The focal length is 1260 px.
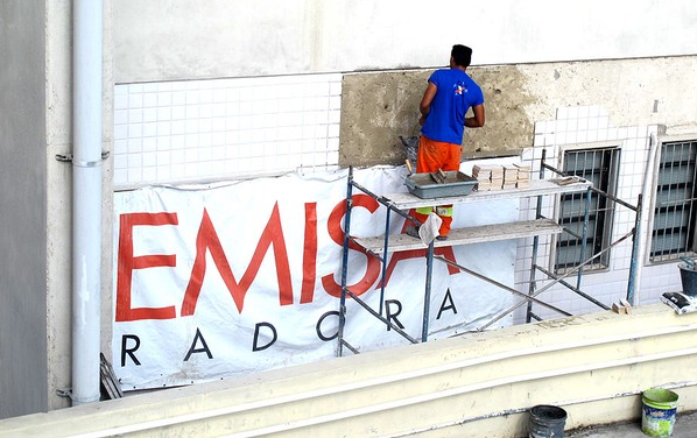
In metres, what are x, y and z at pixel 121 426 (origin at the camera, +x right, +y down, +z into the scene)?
(-1.69, 1.55, 9.35)

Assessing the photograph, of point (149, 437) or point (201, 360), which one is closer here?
point (149, 437)

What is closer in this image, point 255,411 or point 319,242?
point 255,411

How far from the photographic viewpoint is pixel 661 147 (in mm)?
13786

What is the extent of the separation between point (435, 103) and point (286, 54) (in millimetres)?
1522

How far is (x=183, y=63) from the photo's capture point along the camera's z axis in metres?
11.1

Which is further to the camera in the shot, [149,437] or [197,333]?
[197,333]

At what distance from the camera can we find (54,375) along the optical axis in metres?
9.78

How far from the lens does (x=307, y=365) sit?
10404mm

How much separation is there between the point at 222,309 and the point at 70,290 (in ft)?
7.79

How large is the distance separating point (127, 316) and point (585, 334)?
4153mm

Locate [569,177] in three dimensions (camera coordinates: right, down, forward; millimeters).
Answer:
(2209, -414, 12571)

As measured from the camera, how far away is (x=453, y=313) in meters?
13.1

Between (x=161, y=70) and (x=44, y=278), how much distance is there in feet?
7.75

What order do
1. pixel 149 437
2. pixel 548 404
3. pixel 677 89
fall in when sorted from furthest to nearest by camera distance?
pixel 677 89
pixel 548 404
pixel 149 437

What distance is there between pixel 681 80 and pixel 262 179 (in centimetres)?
493

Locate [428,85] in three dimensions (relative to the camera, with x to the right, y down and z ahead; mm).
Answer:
(767, -1283, 12087)

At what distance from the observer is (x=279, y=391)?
9959 millimetres

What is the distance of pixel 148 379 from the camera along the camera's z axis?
1160 centimetres

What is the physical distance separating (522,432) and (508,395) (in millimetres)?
421

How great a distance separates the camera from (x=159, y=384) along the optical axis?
11.7 meters

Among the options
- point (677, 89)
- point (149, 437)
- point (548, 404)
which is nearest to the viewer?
point (149, 437)

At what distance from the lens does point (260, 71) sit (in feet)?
37.8
